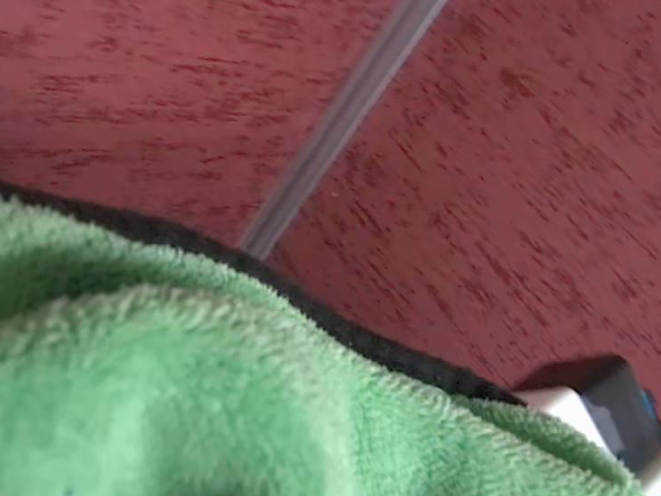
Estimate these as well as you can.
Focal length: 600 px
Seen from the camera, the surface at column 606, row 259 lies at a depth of 66.0 cm.
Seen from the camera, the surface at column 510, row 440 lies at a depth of 10.4 cm.
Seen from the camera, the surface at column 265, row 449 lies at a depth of 7.4 cm.
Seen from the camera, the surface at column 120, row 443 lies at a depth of 7.0 cm.
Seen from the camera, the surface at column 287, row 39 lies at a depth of 64.1 cm.
